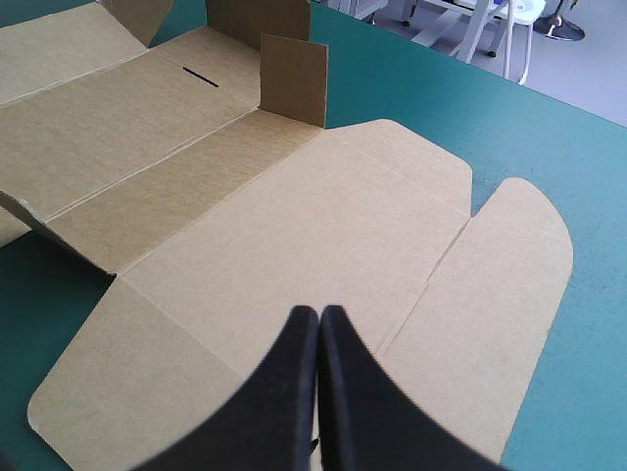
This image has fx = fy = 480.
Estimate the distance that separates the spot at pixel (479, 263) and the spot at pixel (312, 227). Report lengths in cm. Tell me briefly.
Going straight from the spot at pixel (479, 263) to the spot at pixel (312, 227) covers 15.7 centimetres.
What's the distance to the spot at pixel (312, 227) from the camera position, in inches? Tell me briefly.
The spot at pixel (312, 227) appears at a camera distance of 17.5 inches.
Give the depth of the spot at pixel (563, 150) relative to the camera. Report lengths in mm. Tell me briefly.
From the lens, the spot at pixel (563, 150) is about 615 millimetres away.
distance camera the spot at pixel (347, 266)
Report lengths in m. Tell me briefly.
The range from the camera to the spot at pixel (347, 266) is 0.415 metres.
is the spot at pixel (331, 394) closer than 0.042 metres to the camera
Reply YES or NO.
NO
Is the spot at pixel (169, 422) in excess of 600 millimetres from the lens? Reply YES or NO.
NO
